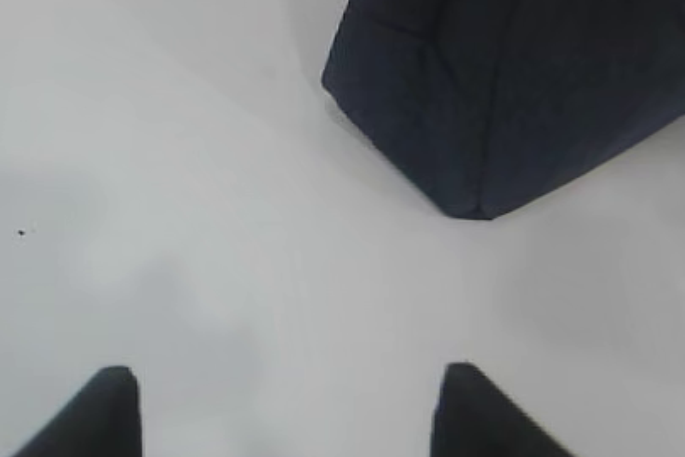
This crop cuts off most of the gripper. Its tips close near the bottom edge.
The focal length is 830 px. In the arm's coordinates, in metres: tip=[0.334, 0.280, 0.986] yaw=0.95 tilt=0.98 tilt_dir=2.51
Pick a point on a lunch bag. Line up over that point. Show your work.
Lunch bag: pixel (558, 14)
Spot straight below the gripper: below the picture
Error right in the picture ≈ 0.115 m
Error up in the picture ≈ 0.220 m
Picture right, in the arm's axes = (cos(yaw), sin(yaw)) = (cos(0.95), sin(0.95)) = (0.582, 0.813)
Picture up, in the arm's axes = (-sin(yaw), cos(yaw)) = (-0.813, 0.582)
Move = error right · picture right + error up · picture up = 0.115 · (0.582, 0.813) + 0.220 · (-0.813, 0.582) = (-0.112, 0.222) m
New position = tip + move = (0.334, 0.280) + (-0.112, 0.222) = (0.222, 0.502) m
Length of the move = √((-0.112)² + 0.222²) = 0.249 m
Lined up before moving (within 0.02 m)? 0.249 ≥ 0.02, so no
